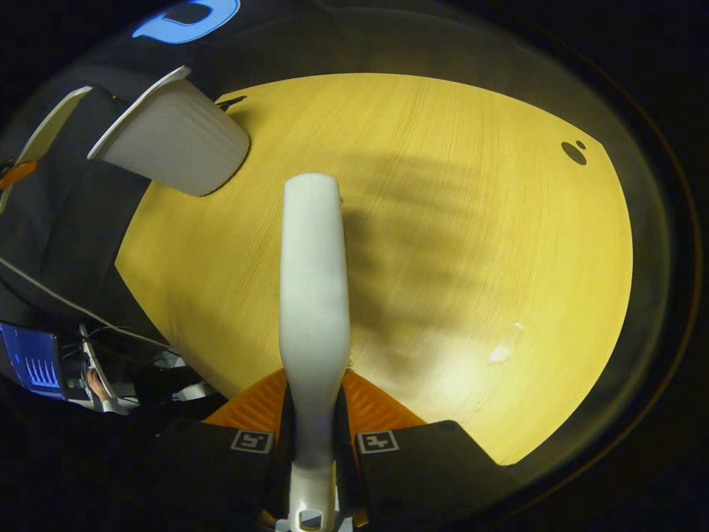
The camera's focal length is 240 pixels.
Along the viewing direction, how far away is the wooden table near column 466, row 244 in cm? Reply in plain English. Estimated at 22.5 cm.
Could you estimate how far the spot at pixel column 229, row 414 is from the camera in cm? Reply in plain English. Approximately 7.2 cm.
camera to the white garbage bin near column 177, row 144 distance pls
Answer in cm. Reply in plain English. The depth is 19.7 cm.
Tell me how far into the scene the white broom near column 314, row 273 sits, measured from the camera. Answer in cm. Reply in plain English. It's 10.2 cm away.
